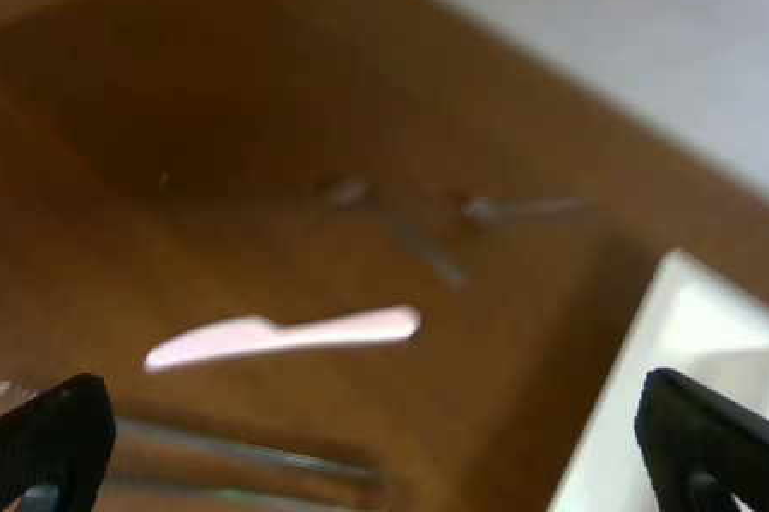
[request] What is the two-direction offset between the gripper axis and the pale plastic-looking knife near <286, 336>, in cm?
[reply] Shift 6.2 centimeters to the left and 16.6 centimeters down.
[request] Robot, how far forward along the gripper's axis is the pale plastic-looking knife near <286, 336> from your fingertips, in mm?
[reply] Estimated 220 millimeters.
